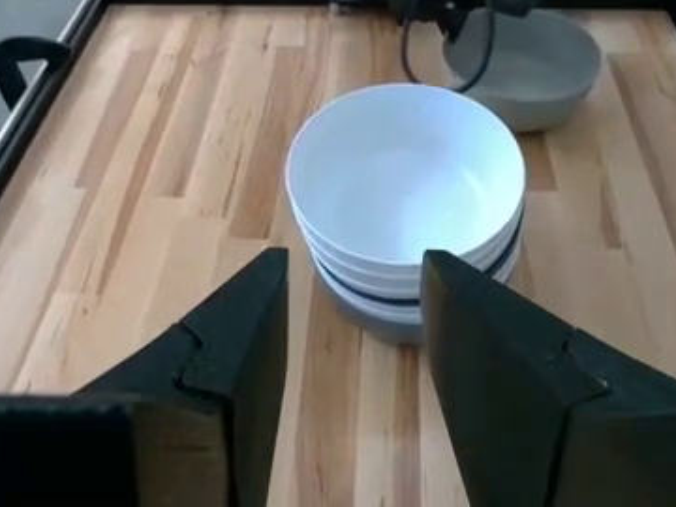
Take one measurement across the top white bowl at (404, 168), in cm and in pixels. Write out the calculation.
Physical size ~ 15.2 cm
Opposite edges: (292, 201), (519, 148)
Apparent size = sqrt((519 - 292)**2 + (201 - 148)**2) = 233 px
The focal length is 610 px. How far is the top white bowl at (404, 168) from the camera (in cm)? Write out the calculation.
Depth = focal length * physical size / apparent size = 610 * 15.2 / 233 = 39.8 cm
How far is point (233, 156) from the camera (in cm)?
62.1
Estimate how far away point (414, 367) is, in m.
0.462
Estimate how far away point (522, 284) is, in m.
0.506
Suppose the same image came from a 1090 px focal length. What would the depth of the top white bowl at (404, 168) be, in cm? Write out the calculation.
Depth = focal length * physical size / apparent size = 1090 * 15.2 / 233 = 71.1 cm
